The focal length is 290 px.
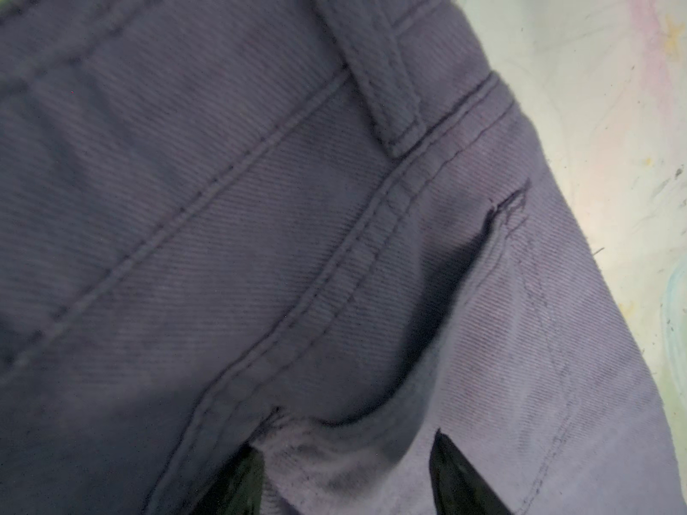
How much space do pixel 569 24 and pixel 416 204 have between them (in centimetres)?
9.8

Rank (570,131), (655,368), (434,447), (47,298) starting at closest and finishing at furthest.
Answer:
(47,298), (434,447), (570,131), (655,368)

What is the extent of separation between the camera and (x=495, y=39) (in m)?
0.101

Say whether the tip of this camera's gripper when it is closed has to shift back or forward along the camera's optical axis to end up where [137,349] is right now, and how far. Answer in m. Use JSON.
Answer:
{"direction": "back", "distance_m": 0.022}

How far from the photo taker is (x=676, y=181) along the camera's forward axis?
0.514 feet

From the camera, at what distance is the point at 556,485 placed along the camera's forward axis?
149mm

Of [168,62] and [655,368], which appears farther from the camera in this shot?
[655,368]

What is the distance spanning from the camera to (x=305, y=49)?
73mm

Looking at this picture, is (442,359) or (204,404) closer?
(204,404)

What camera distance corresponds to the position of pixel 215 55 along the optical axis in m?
0.068

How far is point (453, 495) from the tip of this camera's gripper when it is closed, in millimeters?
34

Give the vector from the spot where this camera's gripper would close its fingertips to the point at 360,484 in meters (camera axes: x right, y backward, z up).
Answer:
(0.004, -0.009, -0.024)

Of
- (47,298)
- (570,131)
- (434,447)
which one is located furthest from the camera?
(570,131)

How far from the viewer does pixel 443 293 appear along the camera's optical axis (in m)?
0.100

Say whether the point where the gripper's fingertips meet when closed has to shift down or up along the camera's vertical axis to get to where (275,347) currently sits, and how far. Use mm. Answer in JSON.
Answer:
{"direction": "up", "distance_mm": 29}

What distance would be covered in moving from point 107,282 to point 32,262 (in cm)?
1.3

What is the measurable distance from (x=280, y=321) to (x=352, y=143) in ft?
0.168

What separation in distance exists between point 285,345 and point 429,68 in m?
0.088

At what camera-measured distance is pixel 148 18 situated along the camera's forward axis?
2.55 inches

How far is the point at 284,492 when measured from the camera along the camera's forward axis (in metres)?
0.094

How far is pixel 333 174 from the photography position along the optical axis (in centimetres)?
8.1

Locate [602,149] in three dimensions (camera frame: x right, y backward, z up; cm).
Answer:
(12.0, -13.1, 4.6)

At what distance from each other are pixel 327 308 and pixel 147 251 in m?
0.047

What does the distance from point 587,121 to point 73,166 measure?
0.586 feet

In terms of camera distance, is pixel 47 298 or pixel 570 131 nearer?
pixel 47 298

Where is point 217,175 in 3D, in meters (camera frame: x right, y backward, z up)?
(-0.031, -0.072, 0.019)

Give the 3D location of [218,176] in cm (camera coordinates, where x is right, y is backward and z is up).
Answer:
(-3.1, -7.2, 1.8)
